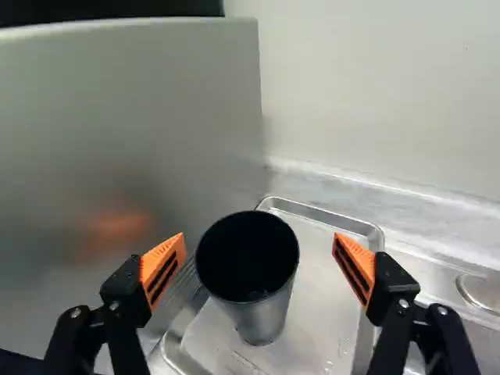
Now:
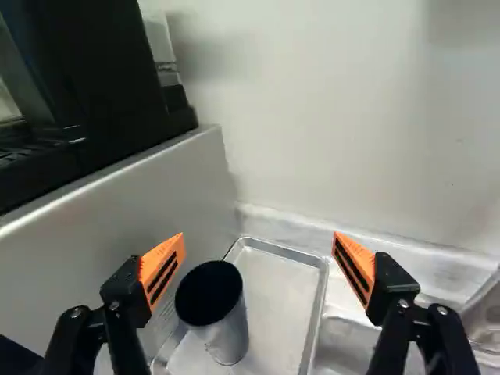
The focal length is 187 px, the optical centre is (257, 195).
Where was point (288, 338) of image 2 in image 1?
[335, 317]
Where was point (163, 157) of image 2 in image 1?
[174, 32]
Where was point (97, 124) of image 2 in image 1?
out of view
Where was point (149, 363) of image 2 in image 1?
[160, 337]
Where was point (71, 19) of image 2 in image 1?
out of view
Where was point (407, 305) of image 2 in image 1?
on the gripper
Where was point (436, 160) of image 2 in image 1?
out of view
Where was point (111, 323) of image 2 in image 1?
on the gripper
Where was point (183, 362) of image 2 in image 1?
[202, 337]
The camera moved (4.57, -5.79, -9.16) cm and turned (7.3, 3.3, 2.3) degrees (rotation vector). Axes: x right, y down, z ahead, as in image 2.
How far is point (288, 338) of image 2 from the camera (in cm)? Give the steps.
In image 1: (335, 317)
Lens distortion: small
With the camera's turn undone = (335, 317) rotated by (-7.3, -3.3, -2.3) degrees = (335, 347)
Parallax in x = 335 − 288 = 47 px
Pixels from centre = 335 − 257 = 78 px
Depth = (focal length × move right − pixels from centre × move ahead) / parallax = (187 × 4.57 − 78 × (-9.16)) / 47 = (854.59 − (-714.48)) / 47 = 1569.07 / 47 = 33.4 cm
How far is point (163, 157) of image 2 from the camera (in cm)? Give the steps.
In image 1: (174, 32)
Lens distortion: small
With the camera's turn undone = (174, 32) rotated by (-7.3, -3.3, -2.3) degrees = (164, 70)
Parallax in y = 70 − 157 = -87 px
Pixels from centre = 70 − 195 = -125 px
Depth = (focal length × move down − pixels from centre × move ahead) / parallax = (187 × (-5.79) − (-125) × (-9.16)) / (-87) = (-1082.73 − 1145) / (-87) = -2227.73 / (-87) = 25.6 cm
